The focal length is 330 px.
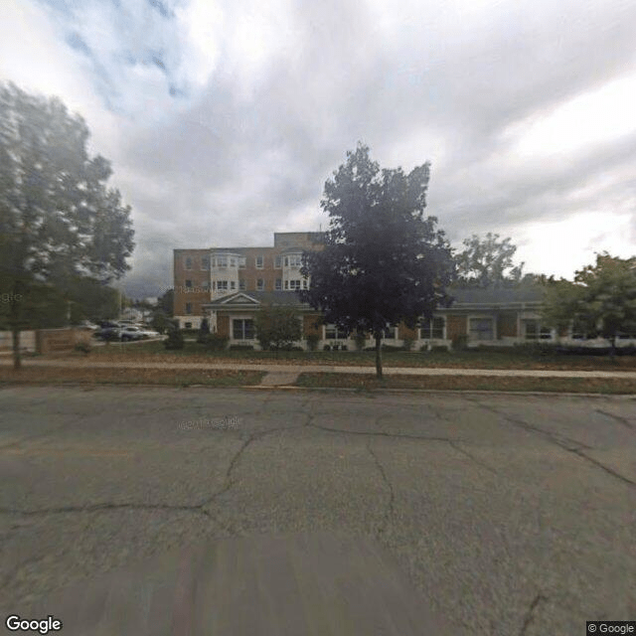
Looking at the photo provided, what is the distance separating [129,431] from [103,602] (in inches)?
148

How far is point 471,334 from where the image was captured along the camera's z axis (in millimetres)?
22406

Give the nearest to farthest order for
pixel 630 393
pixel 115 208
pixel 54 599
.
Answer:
pixel 54 599, pixel 630 393, pixel 115 208

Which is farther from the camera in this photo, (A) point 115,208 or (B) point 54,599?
(A) point 115,208

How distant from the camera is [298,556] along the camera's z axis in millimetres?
2436

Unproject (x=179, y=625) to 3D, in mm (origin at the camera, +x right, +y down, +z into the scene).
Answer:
(-791, 1755, 1861)

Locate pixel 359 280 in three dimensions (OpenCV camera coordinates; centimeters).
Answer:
(120, -108, 945)

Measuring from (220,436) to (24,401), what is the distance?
227 inches

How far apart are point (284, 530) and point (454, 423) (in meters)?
4.36

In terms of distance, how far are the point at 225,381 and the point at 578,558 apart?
9013 mm

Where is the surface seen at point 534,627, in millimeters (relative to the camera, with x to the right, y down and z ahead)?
(1241, 1777, 1872)

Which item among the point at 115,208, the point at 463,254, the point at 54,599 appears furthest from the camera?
the point at 463,254

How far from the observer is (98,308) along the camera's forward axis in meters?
11.6

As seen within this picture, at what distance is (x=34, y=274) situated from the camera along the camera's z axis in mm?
10281

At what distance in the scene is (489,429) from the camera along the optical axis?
18.7 feet

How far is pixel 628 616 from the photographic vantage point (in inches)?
77.9

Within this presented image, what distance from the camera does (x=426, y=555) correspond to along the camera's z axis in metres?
2.48

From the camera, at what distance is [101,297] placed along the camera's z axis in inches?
453

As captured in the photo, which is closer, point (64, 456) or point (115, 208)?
point (64, 456)

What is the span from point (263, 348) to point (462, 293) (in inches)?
624

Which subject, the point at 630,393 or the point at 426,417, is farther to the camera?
the point at 630,393

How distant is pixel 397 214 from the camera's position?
9297mm

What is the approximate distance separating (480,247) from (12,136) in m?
48.4
